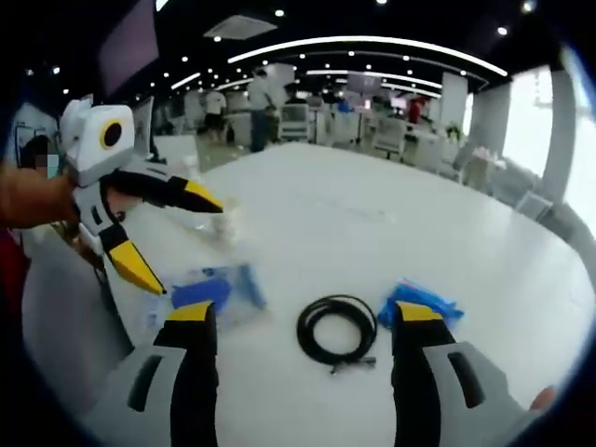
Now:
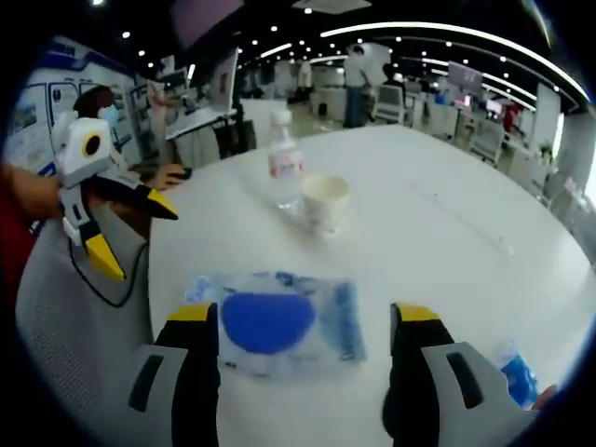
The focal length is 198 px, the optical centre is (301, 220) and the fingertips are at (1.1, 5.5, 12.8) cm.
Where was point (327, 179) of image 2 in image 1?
[226, 200]
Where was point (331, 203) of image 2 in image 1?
[229, 216]
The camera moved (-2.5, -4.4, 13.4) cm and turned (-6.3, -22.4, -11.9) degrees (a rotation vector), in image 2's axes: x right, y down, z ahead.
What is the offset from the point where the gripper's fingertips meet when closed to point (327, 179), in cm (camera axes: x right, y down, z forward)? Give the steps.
Match in image 1: (226, 200)
Lens distortion: too large to triangulate
Depth ≈ 29.5 cm
Right of the camera = (x − centre x) × depth / focal length = (327 − 301) × 29.5 / 198 = 3.9 cm
Down from the camera = (y − centre y) × depth / focal length = (179 − 220) × 29.5 / 198 = -6.1 cm
From the fingertips = (right, down, depth) − fingertips = (3.9, -6.1, 29.5) − (1.1, 5.5, 12.8) = (2.8, -11.6, 16.7) cm
Would the fingertips close on that exact spot? no
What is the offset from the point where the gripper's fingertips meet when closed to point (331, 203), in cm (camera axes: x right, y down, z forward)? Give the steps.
Match in image 1: (229, 216)
Lens distortion: too large to triangulate
Depth ≈ 25.2 cm
Right of the camera = (x − centre x) × depth / focal length = (331 − 301) × 25.2 / 198 = 3.8 cm
Down from the camera = (y − centre y) × depth / focal length = (203 − 220) × 25.2 / 198 = -2.2 cm
From the fingertips = (right, down, depth) − fingertips = (3.8, -2.2, 25.2) − (1.1, 5.5, 12.8) = (2.7, -7.7, 12.4) cm
Would the fingertips close on that exact spot? no
